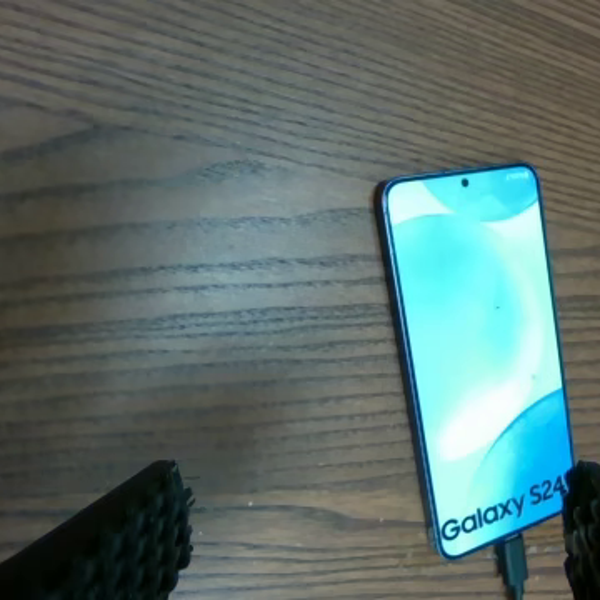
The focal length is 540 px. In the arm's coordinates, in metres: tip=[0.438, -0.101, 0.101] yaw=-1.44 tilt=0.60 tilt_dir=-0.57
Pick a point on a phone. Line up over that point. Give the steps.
Phone: at (475, 360)
Going straight down, the gripper lands at: (235, 389)
Gap right in the image ≈ 0.098 m
Gap up in the image ≈ 0.008 m
Image right, in the arm's axes = (cos(yaw), sin(yaw)) = (cos(-1.44), sin(-1.44)) = (0.130, -0.991)
Image up, in the arm's axes = (-sin(yaw), cos(yaw)) = (0.991, 0.130)
Move = gap right * image right + gap up * image up = 0.098 * (0.130, -0.991) + 0.008 * (0.991, 0.130) = (0.021, -0.096) m
New position = tip + move = (0.438, -0.101) + (0.021, -0.096) = (0.459, -0.197) m
Distance to move = sqrt(0.021^2 + (-0.096)^2) = 0.098 m
Lined up before moving (within 0.02 m)? 0.098 >= 0.02, so no
